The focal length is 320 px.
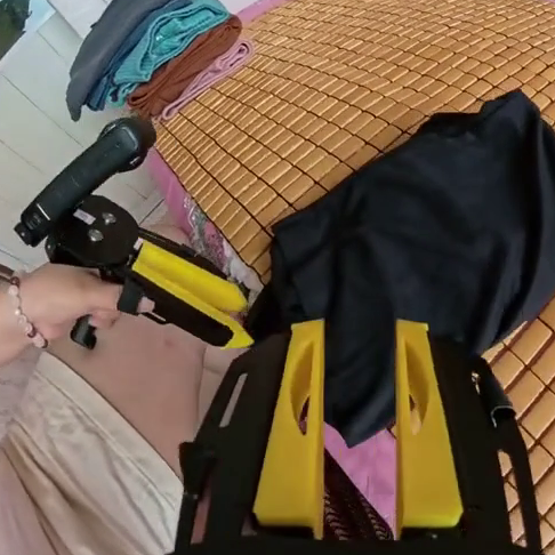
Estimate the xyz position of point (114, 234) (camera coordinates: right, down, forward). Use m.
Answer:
(-0.113, -0.031, 0.212)

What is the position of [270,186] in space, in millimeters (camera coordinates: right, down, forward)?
(-10, -93, 328)

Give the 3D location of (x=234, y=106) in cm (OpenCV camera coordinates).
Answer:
(-7.0, -23.9, 42.9)

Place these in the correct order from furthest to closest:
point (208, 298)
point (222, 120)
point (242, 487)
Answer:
point (222, 120) → point (208, 298) → point (242, 487)

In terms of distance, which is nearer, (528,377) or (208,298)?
(528,377)

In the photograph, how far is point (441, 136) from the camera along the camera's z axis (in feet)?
0.672

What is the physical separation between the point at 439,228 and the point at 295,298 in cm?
11.3

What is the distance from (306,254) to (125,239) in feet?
0.429

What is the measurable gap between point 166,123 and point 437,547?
1.922ft

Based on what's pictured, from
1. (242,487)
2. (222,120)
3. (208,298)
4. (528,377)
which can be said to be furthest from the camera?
(222,120)

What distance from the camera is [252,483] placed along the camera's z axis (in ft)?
0.200

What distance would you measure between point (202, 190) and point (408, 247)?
10.28 inches

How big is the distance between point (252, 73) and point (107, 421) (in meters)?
0.490

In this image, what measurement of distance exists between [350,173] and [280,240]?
0.099 meters

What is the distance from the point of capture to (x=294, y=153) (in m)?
0.334

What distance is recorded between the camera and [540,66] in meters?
0.258

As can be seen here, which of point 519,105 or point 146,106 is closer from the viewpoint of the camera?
point 519,105

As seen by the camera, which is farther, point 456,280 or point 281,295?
point 281,295

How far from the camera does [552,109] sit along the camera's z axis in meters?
0.232

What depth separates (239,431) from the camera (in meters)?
0.075

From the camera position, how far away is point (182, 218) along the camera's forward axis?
410mm

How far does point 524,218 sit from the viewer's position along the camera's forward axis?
0.158m

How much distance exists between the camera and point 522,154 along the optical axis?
0.552 ft
